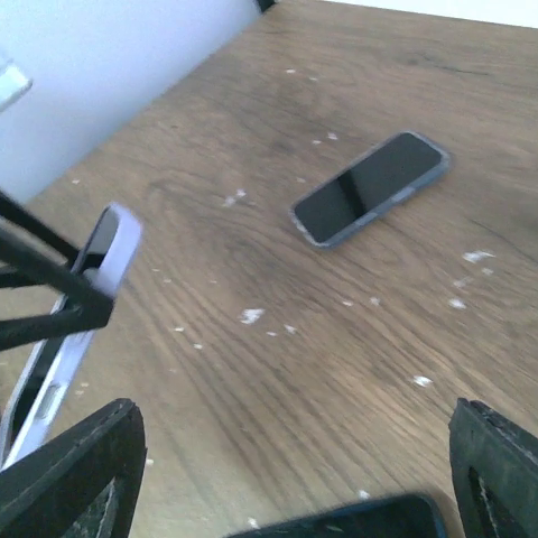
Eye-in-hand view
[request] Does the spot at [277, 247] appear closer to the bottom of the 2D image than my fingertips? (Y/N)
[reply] N
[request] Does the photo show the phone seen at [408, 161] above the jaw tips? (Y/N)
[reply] Y
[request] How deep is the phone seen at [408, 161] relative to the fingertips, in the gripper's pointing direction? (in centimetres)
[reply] Approximately 35.4 cm
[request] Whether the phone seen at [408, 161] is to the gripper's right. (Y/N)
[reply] Y
